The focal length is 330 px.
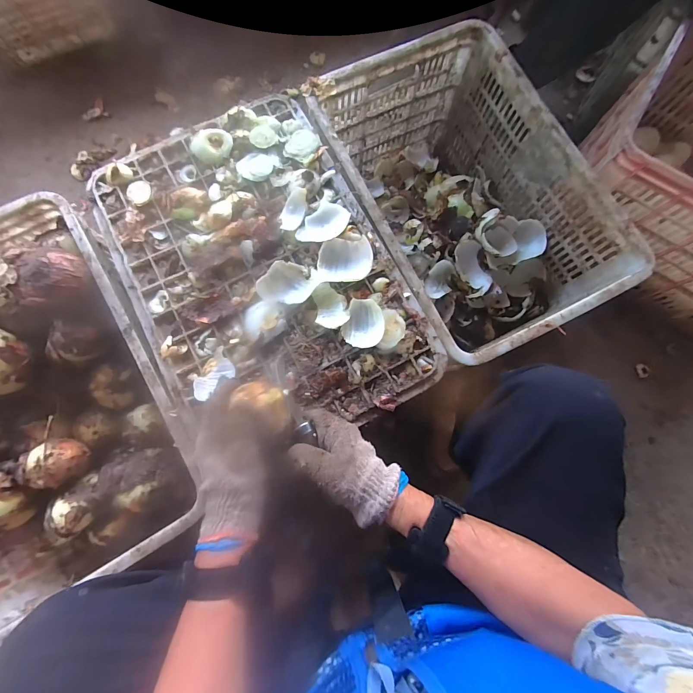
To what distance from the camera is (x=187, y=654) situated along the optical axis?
247 mm

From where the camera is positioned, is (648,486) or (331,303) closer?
(331,303)

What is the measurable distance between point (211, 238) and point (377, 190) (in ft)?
1.545

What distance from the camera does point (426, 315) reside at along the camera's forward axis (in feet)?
1.552

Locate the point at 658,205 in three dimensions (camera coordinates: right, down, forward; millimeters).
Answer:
(581, -263, 619)

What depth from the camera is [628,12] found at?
0.629 meters

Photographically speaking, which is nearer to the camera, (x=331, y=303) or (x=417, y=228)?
(x=331, y=303)

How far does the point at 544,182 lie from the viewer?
617mm

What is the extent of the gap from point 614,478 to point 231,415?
369mm

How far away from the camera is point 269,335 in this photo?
438 mm

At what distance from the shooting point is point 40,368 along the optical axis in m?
0.511

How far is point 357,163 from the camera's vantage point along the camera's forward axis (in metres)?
0.780

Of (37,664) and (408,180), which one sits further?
(408,180)

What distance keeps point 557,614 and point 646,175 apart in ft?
2.291

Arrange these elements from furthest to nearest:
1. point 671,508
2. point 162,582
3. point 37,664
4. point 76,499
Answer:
point 671,508, point 76,499, point 162,582, point 37,664

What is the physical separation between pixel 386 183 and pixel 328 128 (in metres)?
0.305

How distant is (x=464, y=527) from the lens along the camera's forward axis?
0.989 ft

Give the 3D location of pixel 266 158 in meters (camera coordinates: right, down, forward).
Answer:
(-0.119, -0.283, 0.499)

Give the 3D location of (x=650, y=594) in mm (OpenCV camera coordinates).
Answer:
(575, 471, 630)

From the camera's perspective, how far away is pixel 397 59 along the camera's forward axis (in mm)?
593

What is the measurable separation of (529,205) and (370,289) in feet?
1.467

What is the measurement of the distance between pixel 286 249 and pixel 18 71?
1062mm

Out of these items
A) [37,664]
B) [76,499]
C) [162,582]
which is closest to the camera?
[37,664]
